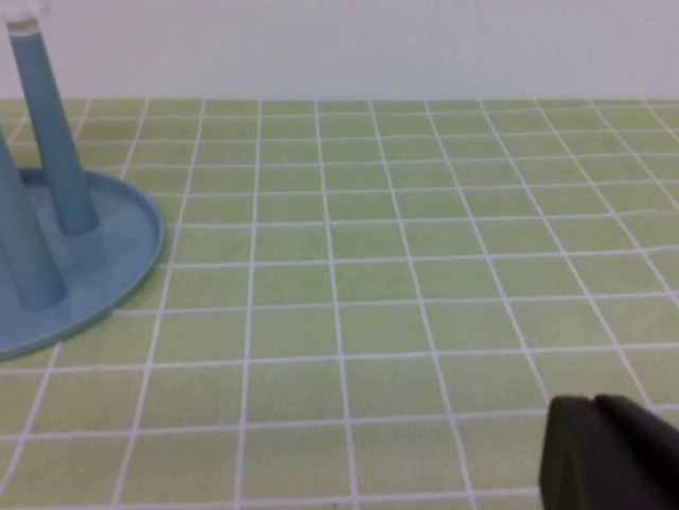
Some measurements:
Query: is the camera less than 0.2 meters away from the point at <490, 451>
Result: no
Query: So how far away from us is the point at <212, 435> in this picture? I need it in m.
Result: approx. 0.295 meters
Query: What's the depth of the point at <398, 101> in this frame? I need it in m.
Result: approx. 0.577 meters
Query: By how much does the camera's distance to the point at <587, 54> exceed its distance to the point at <637, 430>? I need it in m.
Result: approx. 0.463 meters
Query: What's the range from the camera to the point at <655, 215>? I need it in m.
Result: approx. 0.445 meters
